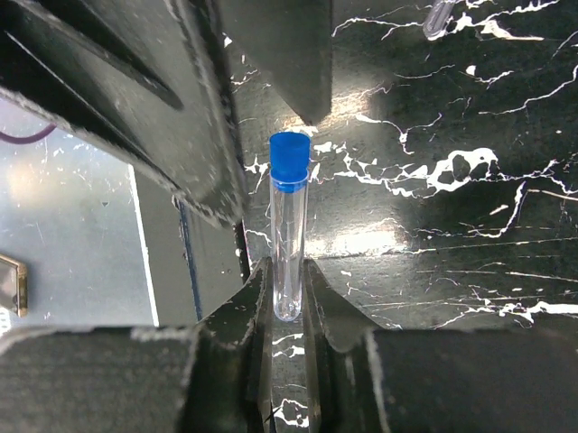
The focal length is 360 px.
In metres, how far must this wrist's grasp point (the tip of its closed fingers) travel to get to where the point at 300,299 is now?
0.018

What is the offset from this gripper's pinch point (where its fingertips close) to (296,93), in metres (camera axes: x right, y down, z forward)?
(0.004, -0.076, 0.008)

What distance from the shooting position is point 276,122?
293 millimetres

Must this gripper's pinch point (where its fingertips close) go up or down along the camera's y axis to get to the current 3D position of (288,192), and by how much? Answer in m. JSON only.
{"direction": "up", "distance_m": 0.028}

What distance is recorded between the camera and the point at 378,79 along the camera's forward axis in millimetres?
251

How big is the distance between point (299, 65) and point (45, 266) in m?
0.489

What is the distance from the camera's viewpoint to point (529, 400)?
30mm

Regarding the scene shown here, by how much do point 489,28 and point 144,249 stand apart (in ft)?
1.171

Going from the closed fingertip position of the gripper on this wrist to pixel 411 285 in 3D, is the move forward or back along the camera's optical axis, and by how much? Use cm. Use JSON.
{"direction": "forward", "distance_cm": 10.4}

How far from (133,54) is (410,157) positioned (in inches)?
8.23

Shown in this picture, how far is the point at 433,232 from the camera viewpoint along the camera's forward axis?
9.56 inches

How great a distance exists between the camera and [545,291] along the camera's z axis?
0.215m

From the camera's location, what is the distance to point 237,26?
0.149 meters

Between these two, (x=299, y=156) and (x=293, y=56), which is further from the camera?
(x=293, y=56)

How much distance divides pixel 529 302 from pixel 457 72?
154 mm

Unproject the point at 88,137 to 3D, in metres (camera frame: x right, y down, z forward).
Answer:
(-0.049, -0.020, 0.085)

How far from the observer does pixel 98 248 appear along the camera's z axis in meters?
0.416

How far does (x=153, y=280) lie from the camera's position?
1.230 ft

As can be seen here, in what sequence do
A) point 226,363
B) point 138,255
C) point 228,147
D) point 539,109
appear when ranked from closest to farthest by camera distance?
point 226,363 < point 228,147 < point 539,109 < point 138,255

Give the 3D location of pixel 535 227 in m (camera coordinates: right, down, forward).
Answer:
(0.149, 0.005, 0.215)

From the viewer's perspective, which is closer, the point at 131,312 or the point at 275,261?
the point at 275,261

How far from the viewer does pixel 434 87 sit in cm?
23.5

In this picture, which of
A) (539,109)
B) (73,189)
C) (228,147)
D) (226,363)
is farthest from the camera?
(73,189)

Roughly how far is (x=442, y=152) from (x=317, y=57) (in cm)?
13.0

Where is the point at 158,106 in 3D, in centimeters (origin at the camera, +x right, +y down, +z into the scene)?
(-3.0, -2.5, 7.8)

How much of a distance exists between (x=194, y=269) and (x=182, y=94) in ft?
0.960

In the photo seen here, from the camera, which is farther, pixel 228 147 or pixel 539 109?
pixel 539 109
